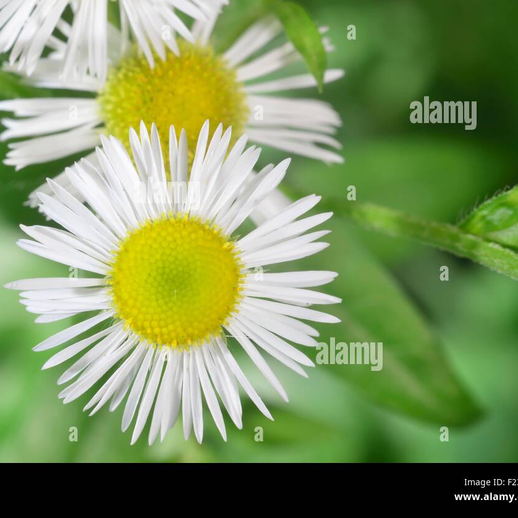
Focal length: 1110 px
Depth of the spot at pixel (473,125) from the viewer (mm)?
Roughly 79 millimeters.
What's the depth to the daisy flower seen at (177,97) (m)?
Approximately 0.056 meters.
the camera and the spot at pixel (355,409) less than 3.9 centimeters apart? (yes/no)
no
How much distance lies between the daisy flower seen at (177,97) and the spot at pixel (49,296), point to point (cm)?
roughly 1.2 centimeters
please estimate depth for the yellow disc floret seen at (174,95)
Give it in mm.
Roughly 56 millimeters.
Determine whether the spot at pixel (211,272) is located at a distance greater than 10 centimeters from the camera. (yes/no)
no
